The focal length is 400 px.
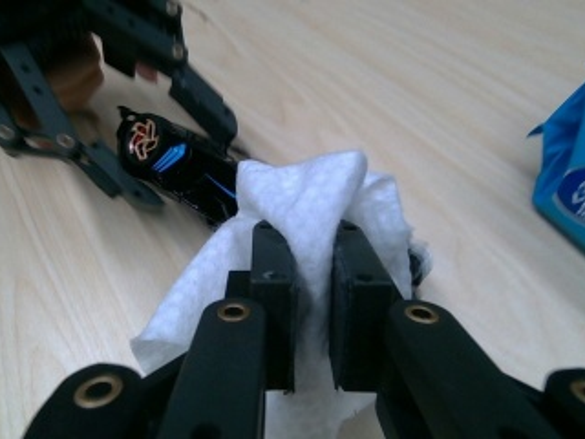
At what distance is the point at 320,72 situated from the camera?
27.8cm

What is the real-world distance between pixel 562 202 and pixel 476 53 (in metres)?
0.151

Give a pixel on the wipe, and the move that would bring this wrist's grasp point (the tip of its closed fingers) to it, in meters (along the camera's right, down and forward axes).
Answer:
(308, 196), offset (0.003, -0.012, -0.024)

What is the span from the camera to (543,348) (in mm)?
162

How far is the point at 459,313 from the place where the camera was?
0.560 ft

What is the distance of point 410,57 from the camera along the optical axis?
0.935 feet

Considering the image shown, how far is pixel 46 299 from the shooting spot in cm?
17.7

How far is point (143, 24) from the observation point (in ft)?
0.591

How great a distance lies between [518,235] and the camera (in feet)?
0.636

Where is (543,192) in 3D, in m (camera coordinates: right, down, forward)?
(0.117, -0.012, 0.193)

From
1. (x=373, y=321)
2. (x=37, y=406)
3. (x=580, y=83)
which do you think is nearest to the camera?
(x=373, y=321)

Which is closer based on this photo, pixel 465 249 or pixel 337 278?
pixel 337 278

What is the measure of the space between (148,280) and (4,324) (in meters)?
0.067

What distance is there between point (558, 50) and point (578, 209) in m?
0.170

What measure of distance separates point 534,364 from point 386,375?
11.9 centimetres

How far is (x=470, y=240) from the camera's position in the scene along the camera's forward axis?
19.2 cm

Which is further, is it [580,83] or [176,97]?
[580,83]

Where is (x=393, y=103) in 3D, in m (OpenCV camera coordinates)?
(0.063, -0.073, 0.255)
